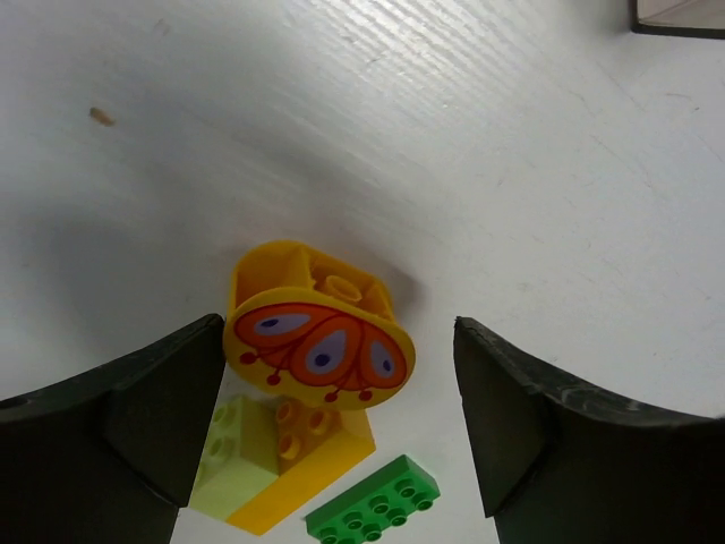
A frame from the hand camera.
### In the camera image, which side of the yellow lego at pixel (238, 465) is the hand on: right or left?
Right.

### Would the orange lego at pixel (313, 334) be too far for the gripper if its fingertips can move just 1.7 inches? True or false?
False.

